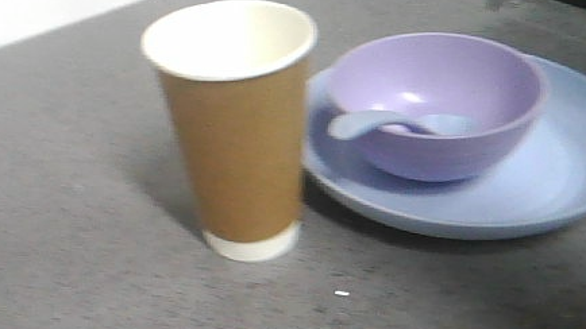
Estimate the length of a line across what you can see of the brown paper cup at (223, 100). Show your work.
Real size ≈ 14.3 cm
Edge pixels: (211, 245), (232, 1)
Size in the image = √((232 − 211)² + (245 − 1)²) = 245 px
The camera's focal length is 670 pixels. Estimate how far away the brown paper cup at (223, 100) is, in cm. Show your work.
Depth = focal length × real size ÷ size in the image = 670 × 14.3 ÷ 245 = 39.1 cm
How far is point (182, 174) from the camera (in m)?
0.476
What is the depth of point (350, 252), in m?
0.400
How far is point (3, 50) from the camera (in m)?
0.663
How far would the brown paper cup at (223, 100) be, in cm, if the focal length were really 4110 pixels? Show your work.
Depth = focal length × real size ÷ size in the image = 4110 × 14.3 ÷ 245 = 239.9 cm
